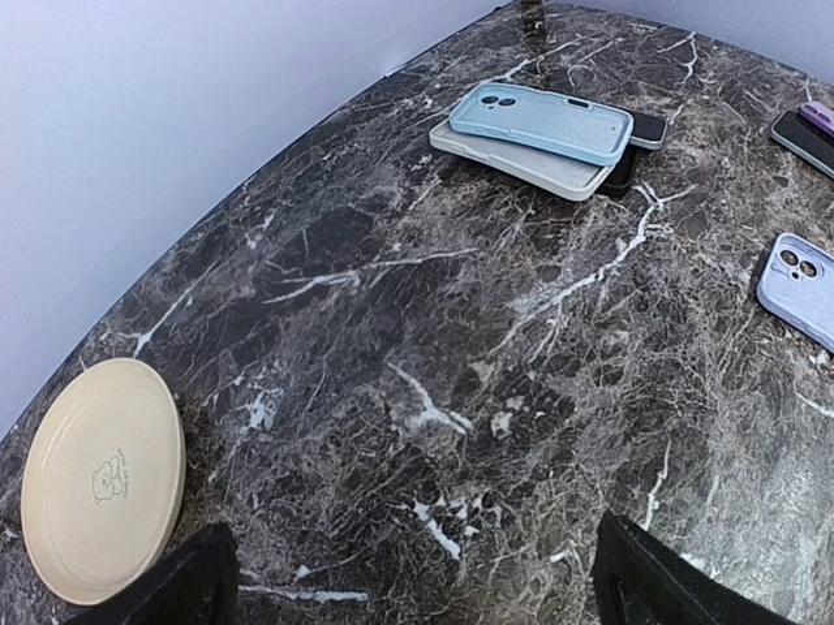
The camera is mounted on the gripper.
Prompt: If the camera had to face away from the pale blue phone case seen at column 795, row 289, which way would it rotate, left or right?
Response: Left

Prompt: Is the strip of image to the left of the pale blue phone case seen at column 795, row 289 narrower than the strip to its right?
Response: No

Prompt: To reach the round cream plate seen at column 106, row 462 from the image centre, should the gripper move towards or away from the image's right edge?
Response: Away from

